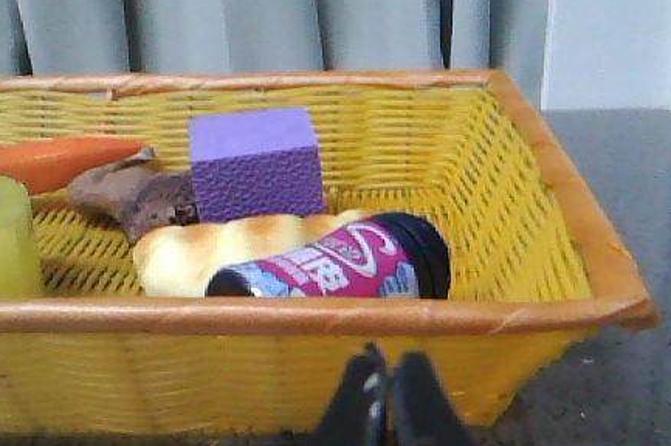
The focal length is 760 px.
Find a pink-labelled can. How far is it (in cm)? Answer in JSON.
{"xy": [392, 254], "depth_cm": 26.9}
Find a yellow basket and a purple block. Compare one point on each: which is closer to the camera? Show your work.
Yellow basket: pixel (451, 147), depth ≈ 44.2 cm
Purple block: pixel (254, 158), depth ≈ 34.4 cm
Compare the depths: 34.4 < 44.2
Closer to the camera: purple block
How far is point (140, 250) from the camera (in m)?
0.330
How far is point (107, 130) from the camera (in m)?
0.456
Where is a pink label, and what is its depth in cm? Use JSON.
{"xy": [358, 262], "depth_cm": 26.3}
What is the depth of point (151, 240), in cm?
32.8
